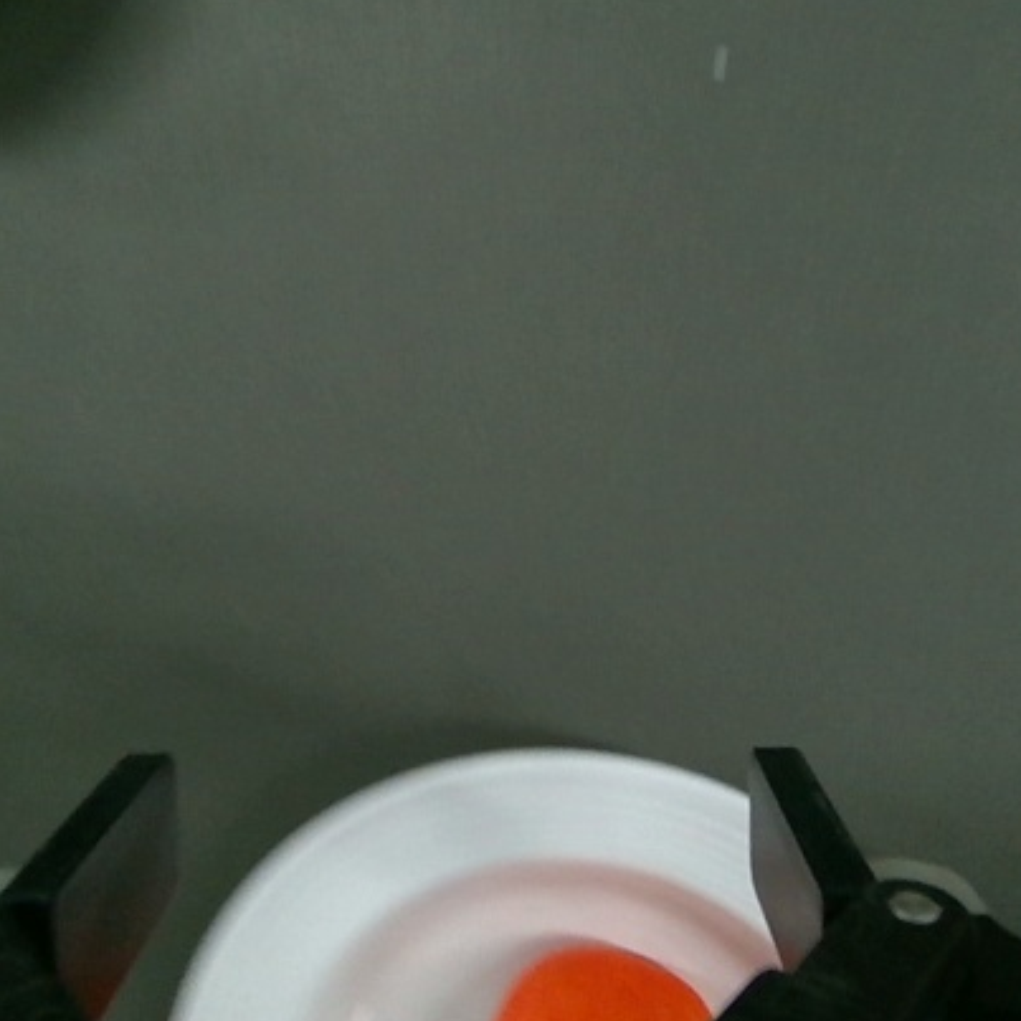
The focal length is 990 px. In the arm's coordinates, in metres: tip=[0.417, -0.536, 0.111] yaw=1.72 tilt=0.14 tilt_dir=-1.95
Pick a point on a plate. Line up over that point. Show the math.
Plate: at (388, 925)
Spot straight below the gripper: (543, 654)
Gap right in the image ≈ -0.041 m
Gap up in the image ≈ -0.069 m
Image right, in the arm's axes = (cos(yaw), sin(yaw)) = (cos(1.72), sin(1.72)) = (-0.149, 0.989)
Image up, in the arm's axes = (-sin(yaw), cos(yaw)) = (-0.989, -0.149)
Move = gap right × image right + gap up × image up = -0.041 × (-0.149, 0.989) + (-0.069) × (-0.989, -0.149) = (0.074, -0.030) m
Target = tip + move = (0.417, -0.536) + (0.074, -0.030) = (0.491, -0.566) m
Distance to move = √(0.074² + (-0.030)²) = 0.080 m
Lined up already (within 0.02 m)? 0.080 ≥ 0.02, so no
